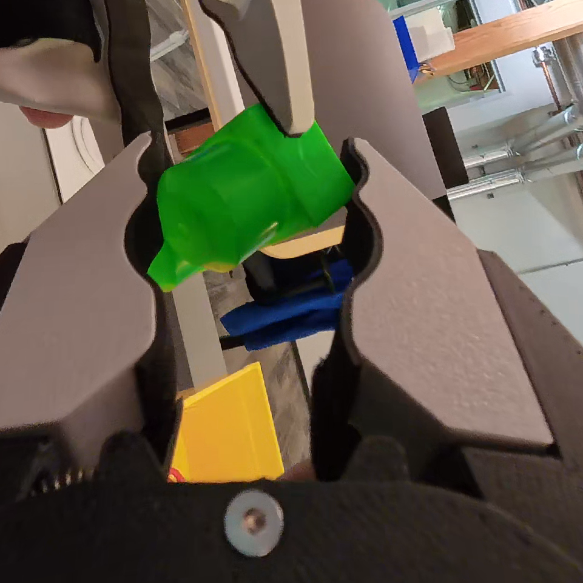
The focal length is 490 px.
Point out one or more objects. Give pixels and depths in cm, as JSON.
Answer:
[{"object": "block", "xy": [252, 201], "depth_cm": 10.6}]

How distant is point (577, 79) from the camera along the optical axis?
2903 mm

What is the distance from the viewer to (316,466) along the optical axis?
0.362 m

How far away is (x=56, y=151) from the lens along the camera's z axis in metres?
0.421

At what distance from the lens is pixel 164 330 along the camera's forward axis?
7.7 cm

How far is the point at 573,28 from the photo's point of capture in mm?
2578

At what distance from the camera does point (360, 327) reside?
0.080 meters

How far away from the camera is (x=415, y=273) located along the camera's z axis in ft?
0.292

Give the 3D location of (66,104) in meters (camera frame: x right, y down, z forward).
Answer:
(-0.070, -0.058, 0.137)

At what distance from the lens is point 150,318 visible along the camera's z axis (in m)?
0.078
